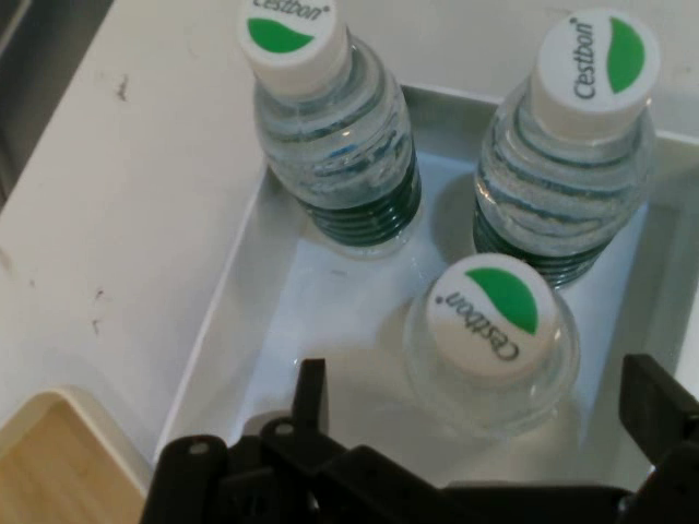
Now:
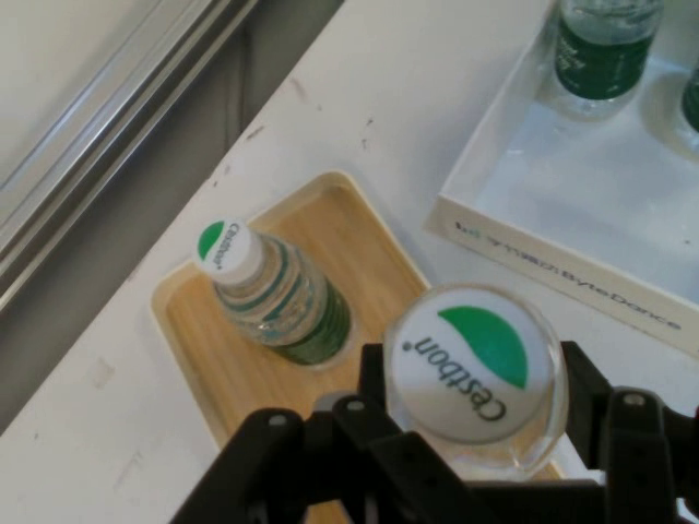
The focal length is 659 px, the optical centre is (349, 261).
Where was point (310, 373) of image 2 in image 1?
out of view
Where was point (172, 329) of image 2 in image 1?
out of view
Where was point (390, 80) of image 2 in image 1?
[118, 230]
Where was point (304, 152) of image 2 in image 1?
[19, 351]
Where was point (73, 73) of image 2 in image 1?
out of view
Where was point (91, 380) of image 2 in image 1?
out of view
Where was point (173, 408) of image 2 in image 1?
out of view
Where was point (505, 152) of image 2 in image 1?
[275, 316]
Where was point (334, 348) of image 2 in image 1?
out of view
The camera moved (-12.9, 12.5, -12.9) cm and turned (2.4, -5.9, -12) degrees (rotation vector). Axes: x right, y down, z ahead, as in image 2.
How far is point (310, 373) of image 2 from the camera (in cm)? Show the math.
In image 1: out of view, so can't triangulate
Depth by eye ≈ 48.4 cm
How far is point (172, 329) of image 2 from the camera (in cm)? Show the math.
In image 1: out of view, so can't triangulate
Depth by eye ≈ 52.4 cm
